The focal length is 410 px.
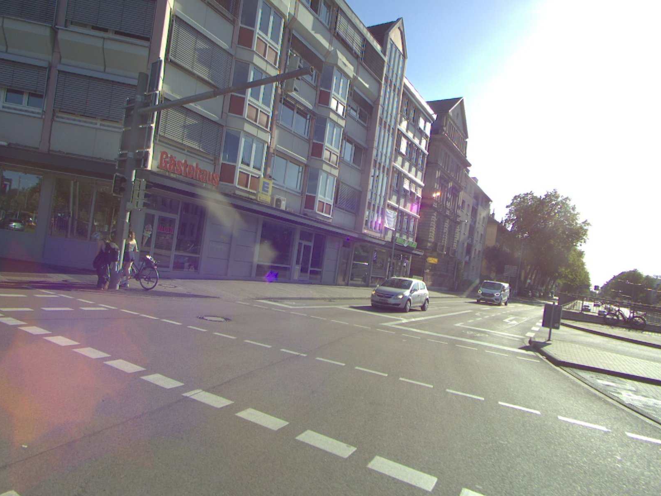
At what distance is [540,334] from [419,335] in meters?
7.36

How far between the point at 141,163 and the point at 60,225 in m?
12.8

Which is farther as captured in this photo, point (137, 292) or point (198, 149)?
point (198, 149)

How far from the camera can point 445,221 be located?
48084 millimetres

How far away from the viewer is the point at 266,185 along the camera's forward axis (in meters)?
19.3

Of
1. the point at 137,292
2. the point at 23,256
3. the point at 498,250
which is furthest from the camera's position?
the point at 498,250

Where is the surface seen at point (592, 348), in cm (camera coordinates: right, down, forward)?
(873, 324, 1398)

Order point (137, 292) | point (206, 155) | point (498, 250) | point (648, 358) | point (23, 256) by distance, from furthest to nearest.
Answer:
1. point (498, 250)
2. point (206, 155)
3. point (23, 256)
4. point (648, 358)
5. point (137, 292)

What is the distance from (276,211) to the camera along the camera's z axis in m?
20.0

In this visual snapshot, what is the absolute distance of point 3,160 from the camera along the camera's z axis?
1334 centimetres

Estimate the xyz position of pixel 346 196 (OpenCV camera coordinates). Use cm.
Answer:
(108, -340, 2795)

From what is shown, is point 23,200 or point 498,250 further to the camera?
point 498,250

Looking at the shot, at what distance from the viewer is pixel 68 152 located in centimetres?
1408

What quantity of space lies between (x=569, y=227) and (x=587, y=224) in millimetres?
5336

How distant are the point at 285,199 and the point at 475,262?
5559 centimetres

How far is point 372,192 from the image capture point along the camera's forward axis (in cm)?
2994

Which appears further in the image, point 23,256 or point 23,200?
point 23,200

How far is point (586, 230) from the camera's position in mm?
73319

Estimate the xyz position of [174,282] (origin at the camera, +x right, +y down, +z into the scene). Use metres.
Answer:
(-6.00, 1.28, 15.32)

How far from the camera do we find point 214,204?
1775 centimetres

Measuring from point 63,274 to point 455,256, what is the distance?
177 ft

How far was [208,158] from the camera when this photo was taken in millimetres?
17608

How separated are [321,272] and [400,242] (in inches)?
381
